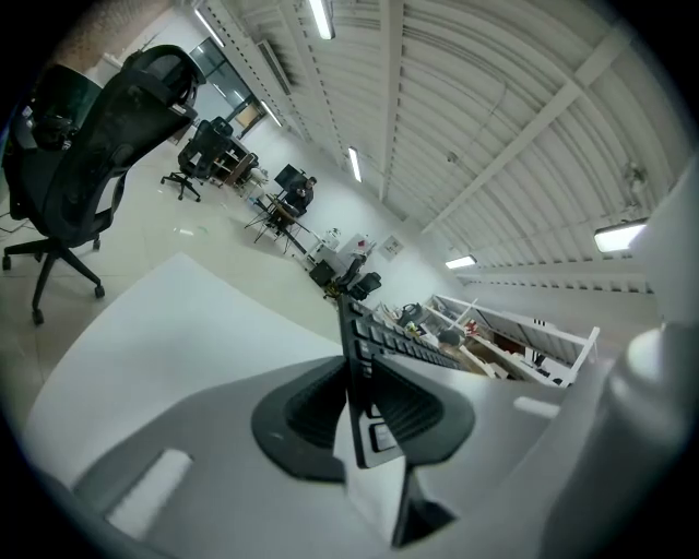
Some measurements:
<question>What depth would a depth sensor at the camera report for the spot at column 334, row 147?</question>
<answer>12.8 feet</answer>
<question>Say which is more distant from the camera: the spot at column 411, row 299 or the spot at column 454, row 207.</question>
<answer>The spot at column 411, row 299</answer>
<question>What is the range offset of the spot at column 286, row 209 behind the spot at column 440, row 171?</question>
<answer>2.2 feet</answer>
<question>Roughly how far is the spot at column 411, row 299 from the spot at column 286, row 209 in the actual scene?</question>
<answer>11.7 feet</answer>
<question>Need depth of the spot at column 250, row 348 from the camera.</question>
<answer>1.0 feet</answer>
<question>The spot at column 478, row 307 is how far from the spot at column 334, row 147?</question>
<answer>16.6 feet</answer>
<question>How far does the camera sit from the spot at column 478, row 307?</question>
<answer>7.2 feet</answer>
